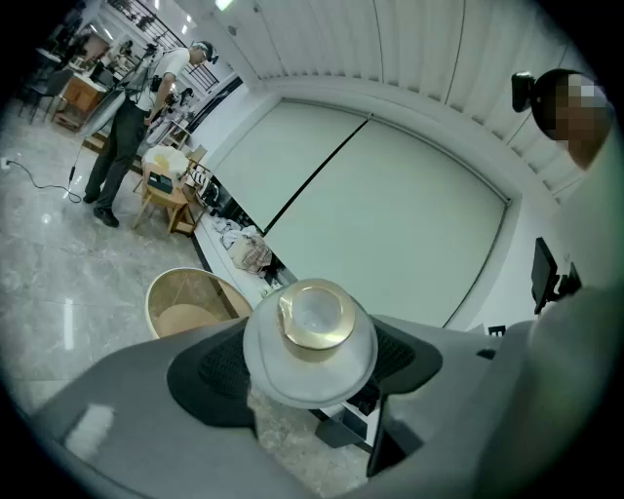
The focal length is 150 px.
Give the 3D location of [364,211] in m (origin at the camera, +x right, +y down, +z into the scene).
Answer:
(0.455, -0.300, 1.215)

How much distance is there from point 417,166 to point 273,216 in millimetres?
1523

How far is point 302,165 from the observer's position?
1.511 metres

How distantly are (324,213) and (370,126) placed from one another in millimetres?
1228

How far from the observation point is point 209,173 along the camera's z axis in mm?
2087

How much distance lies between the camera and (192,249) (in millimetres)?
1553

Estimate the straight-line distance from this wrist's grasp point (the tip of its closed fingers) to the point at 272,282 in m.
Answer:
1.472

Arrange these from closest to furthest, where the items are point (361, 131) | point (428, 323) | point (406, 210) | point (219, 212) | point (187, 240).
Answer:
1. point (428, 323)
2. point (406, 210)
3. point (361, 131)
4. point (187, 240)
5. point (219, 212)

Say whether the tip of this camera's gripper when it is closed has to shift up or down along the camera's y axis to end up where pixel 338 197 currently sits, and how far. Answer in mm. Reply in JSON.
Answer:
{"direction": "up", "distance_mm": 510}

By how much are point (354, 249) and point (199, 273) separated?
44.99 inches

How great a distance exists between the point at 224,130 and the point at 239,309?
295.5cm

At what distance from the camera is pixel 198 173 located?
1.374m

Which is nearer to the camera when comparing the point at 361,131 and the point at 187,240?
the point at 361,131

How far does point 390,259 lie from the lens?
1.077 metres

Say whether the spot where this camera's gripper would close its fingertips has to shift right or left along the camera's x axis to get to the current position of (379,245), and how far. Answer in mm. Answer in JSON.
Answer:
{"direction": "right", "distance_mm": 543}

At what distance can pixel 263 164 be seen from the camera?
1722 mm

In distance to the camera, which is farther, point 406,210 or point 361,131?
point 361,131

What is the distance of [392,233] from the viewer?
110.7 centimetres

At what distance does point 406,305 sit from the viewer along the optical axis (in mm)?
971

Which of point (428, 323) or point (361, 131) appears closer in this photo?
point (428, 323)

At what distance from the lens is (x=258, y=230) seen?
5.174 ft

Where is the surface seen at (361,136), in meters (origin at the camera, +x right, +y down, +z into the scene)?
(0.549, -1.213, 1.362)

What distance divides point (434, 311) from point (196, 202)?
265.3cm

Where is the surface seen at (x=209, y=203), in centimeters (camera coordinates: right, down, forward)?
(-122.0, -51.9, 151.9)

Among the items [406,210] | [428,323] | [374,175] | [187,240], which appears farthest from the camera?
[187,240]

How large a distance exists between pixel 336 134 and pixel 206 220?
1.891 m

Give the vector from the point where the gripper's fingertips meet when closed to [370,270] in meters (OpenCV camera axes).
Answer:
(0.456, 0.136, 1.005)
